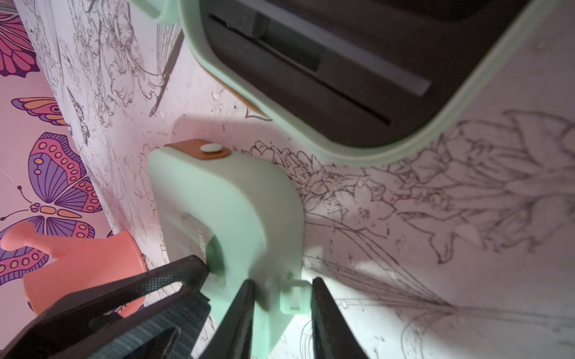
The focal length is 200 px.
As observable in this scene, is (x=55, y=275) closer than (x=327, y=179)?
No

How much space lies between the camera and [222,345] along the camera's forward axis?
0.197 ft

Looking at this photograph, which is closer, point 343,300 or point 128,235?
point 343,300

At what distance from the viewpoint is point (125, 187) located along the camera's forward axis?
28.1cm

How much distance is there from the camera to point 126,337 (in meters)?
0.079

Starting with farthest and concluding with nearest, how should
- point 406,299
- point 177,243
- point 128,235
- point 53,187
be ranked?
point 53,187
point 128,235
point 177,243
point 406,299

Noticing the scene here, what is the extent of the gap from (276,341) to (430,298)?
76 millimetres

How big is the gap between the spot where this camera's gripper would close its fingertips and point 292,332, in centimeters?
6.2

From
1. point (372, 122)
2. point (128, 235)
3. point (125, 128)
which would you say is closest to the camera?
point (372, 122)

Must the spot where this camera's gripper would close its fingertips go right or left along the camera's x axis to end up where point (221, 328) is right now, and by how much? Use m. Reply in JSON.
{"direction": "left", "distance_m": 0.021}

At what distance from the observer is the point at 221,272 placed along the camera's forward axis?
0.112 metres

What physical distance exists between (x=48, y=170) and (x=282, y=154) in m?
0.613

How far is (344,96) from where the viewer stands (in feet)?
0.203

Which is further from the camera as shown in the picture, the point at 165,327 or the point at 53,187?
the point at 53,187

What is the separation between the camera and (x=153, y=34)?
0.135 m

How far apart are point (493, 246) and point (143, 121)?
9.30 inches

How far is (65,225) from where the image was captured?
0.443 metres

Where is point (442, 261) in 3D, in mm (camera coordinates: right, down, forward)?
(55, 28, 69)

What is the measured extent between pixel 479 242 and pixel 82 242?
0.481 meters

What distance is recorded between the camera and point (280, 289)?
0.093 meters

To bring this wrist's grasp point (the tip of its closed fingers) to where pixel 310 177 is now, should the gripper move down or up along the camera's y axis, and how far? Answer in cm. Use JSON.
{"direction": "up", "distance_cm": 5.0}

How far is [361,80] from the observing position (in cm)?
5.8

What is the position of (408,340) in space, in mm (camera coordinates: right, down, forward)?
(53, 66, 85)

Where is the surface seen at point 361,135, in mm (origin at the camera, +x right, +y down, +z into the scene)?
(24, -11, 61)

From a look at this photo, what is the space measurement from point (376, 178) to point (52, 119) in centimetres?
67.7

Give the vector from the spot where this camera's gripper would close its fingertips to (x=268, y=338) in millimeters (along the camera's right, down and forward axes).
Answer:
(-8, 25, 4)

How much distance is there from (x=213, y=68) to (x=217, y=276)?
102mm
